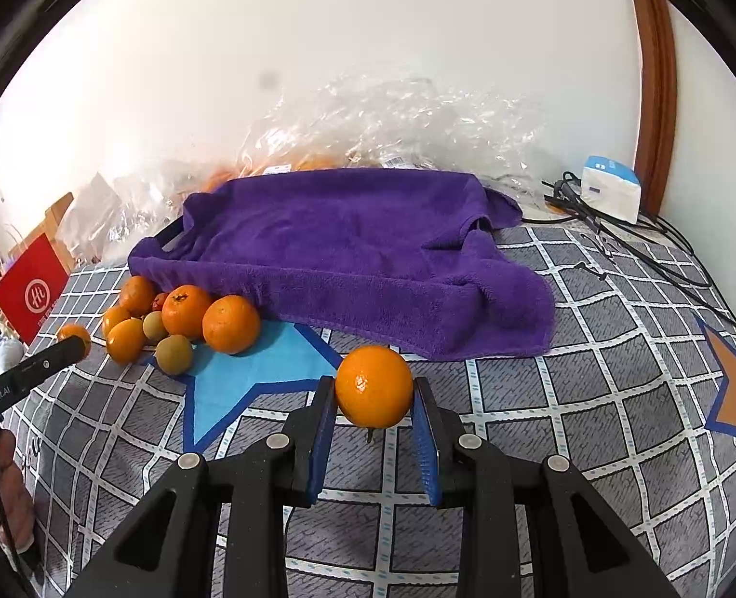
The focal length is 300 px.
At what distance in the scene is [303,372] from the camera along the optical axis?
0.164 metres

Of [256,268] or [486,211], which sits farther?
[486,211]

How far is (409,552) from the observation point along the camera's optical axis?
0.085 meters

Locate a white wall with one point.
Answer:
[319,53]

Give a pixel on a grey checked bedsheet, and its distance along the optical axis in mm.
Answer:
(584,415), 115 mm

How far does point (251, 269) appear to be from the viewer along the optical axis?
0.600 feet

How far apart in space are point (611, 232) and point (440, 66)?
1.115ft

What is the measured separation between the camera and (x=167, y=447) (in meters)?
0.124

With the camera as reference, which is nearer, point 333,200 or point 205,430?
point 205,430

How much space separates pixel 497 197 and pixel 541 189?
12.1cm

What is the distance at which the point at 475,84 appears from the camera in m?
0.351

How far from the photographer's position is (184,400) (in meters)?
0.152

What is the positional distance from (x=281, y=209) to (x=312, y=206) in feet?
0.126

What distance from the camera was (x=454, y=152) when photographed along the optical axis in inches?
14.08

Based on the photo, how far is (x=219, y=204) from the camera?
346 mm

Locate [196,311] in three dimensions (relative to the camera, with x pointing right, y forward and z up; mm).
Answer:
(-118, 179, -8)

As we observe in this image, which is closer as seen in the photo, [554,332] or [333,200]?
[554,332]

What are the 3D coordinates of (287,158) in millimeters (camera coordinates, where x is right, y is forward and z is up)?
(-120, 397, 210)

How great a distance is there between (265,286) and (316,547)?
152 millimetres
